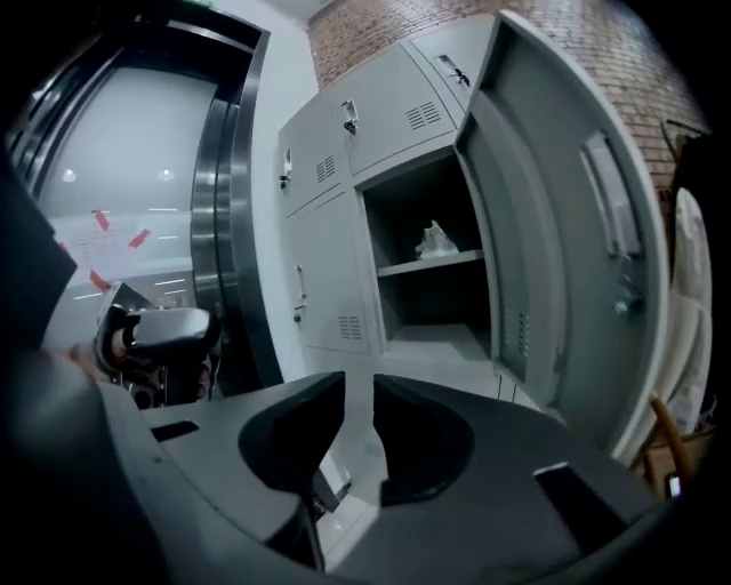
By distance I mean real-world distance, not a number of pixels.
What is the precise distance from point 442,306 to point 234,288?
0.760 metres

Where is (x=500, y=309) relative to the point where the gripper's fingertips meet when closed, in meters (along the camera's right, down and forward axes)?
(0.252, -0.021, 0.155)

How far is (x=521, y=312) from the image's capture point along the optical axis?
0.203 metres

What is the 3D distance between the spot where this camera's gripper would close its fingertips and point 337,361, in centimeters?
43.4

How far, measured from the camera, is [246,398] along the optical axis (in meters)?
0.057

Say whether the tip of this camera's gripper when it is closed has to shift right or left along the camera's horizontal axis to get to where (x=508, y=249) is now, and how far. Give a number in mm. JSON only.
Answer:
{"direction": "right", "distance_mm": 227}

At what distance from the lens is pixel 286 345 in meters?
0.577

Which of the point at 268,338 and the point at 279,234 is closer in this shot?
the point at 268,338

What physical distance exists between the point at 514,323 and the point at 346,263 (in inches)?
14.84

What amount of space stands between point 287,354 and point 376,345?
1.181 feet

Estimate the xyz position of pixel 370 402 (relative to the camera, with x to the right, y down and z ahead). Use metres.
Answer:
(0.019, 0.324, 0.451)

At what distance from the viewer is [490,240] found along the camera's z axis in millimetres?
258

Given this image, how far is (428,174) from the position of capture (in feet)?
1.176

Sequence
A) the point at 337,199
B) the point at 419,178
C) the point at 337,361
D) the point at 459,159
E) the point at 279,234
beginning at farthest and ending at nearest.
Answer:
1. the point at 279,234
2. the point at 337,361
3. the point at 337,199
4. the point at 419,178
5. the point at 459,159

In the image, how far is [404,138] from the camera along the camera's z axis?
0.997ft

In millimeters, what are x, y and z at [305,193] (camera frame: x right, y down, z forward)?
(-185, -309, 488)

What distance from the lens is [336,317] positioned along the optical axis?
47.8 cm

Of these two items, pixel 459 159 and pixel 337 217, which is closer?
pixel 459 159

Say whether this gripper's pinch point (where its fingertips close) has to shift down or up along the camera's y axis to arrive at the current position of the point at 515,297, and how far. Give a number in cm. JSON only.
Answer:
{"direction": "up", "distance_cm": 4.3}

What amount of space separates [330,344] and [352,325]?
116 mm

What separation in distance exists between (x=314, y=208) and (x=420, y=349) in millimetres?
491

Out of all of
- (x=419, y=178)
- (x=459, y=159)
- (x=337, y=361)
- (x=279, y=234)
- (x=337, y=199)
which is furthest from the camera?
(x=279, y=234)

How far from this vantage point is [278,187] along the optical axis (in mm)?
571

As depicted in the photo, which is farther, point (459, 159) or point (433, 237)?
point (433, 237)

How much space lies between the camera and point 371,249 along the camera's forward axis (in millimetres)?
414

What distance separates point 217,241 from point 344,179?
51.9 centimetres

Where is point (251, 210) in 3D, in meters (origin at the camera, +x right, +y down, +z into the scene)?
(-0.381, -0.274, 0.495)
